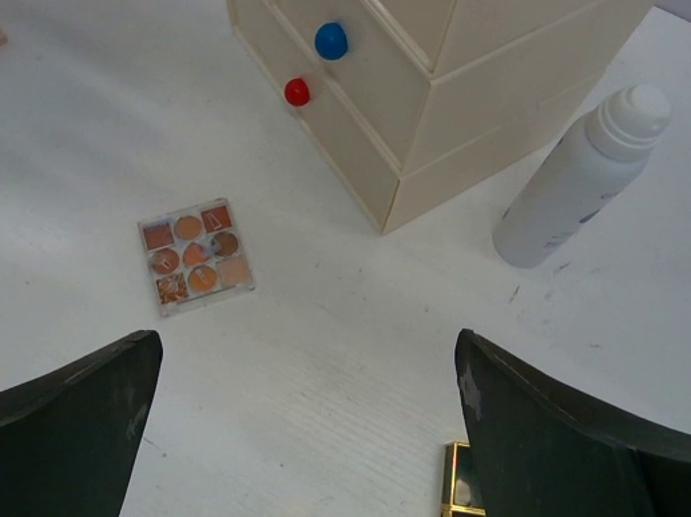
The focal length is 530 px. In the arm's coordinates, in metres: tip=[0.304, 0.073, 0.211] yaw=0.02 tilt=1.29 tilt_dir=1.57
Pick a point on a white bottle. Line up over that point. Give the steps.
White bottle: pixel (603, 151)
Spot straight below the gripper: (302, 434)
Offset right in the picture ≈ 0.144 m
Offset up in the picture ≈ 0.119 m
Picture right, in the arm's axes = (cos(yaw), sin(yaw)) = (cos(0.02), sin(0.02)) = (1.000, 0.020)
Picture up, in the arm's axes = (-sin(yaw), cos(yaw)) = (-0.020, 1.000)
Move = offset right × picture right + offset up × picture up = 0.144 × (1.000, 0.020) + 0.119 × (-0.020, 1.000) = (0.142, 0.122) m
New position = tip + move = (0.304, 0.073) + (0.142, 0.122) = (0.446, 0.195) m
Distance to move = √(0.142² + 0.122²) = 0.187 m
Lined up already (within 0.02 m)? 0.187 ≥ 0.02, so no
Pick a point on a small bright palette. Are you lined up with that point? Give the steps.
Small bright palette: pixel (199, 266)
Spot straight below the gripper: (302, 434)
Offset right in the picture ≈ -0.074 m
Offset up in the picture ≈ 0.109 m
Picture right, in the arm's axes = (cos(yaw), sin(yaw)) = (cos(0.02), sin(0.02)) = (1.000, 0.020)
Picture up, in the arm's axes = (-sin(yaw), cos(yaw)) = (-0.020, 1.000)
Move = offset right × picture right + offset up × picture up = -0.074 × (1.000, 0.020) + 0.109 × (-0.020, 1.000) = (-0.076, 0.108) m
New position = tip + move = (0.304, 0.073) + (-0.076, 0.108) = (0.228, 0.181) m
Distance to move = √((-0.076)² + 0.108²) = 0.132 m
Lined up (within 0.02 m)? 0.132 ≥ 0.02, so no
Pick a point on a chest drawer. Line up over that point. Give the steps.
Chest drawer: pixel (377, 75)
Spot straight below the gripper: (302, 434)
Offset right in the picture ≈ 0.033 m
Offset up in the picture ≈ 0.163 m
Picture right, in the arm's axes = (cos(yaw), sin(yaw)) = (cos(0.02), sin(0.02)) = (1.000, 0.020)
Picture up, in the arm's axes = (-sin(yaw), cos(yaw)) = (-0.020, 1.000)
Move = offset right × picture right + offset up × picture up = 0.033 × (1.000, 0.020) + 0.163 × (-0.020, 1.000) = (0.030, 0.164) m
New position = tip + move = (0.304, 0.073) + (0.030, 0.164) = (0.334, 0.237) m
Distance to move = √(0.030² + 0.164²) = 0.167 m
Lined up already (within 0.02 m)? 0.167 ≥ 0.02, so no
